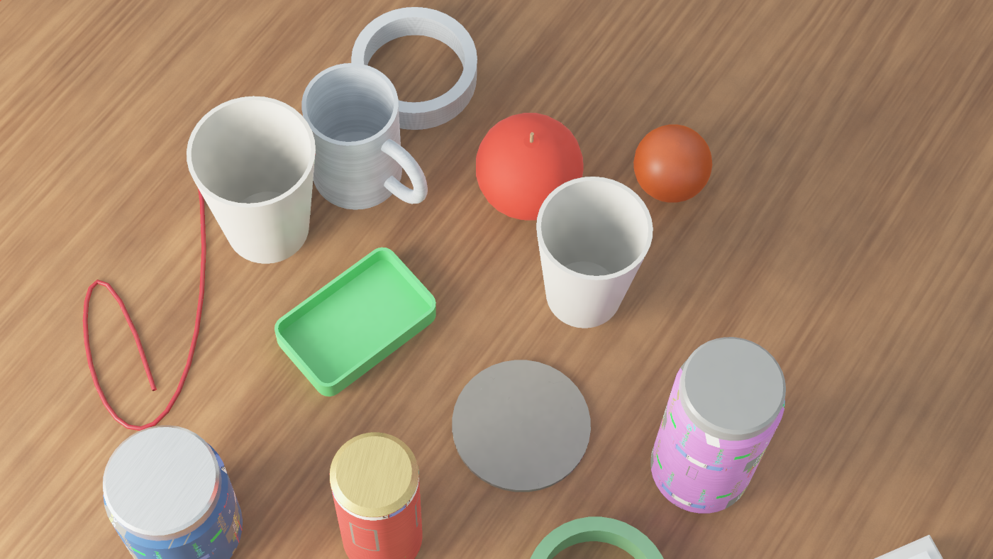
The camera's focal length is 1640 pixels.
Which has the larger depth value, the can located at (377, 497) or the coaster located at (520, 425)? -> the coaster
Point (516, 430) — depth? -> 112.5 centimetres
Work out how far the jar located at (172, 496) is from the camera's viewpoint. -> 99.5 centimetres
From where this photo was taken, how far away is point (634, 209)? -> 110.2 centimetres
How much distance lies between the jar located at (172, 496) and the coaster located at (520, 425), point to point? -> 25.3 centimetres
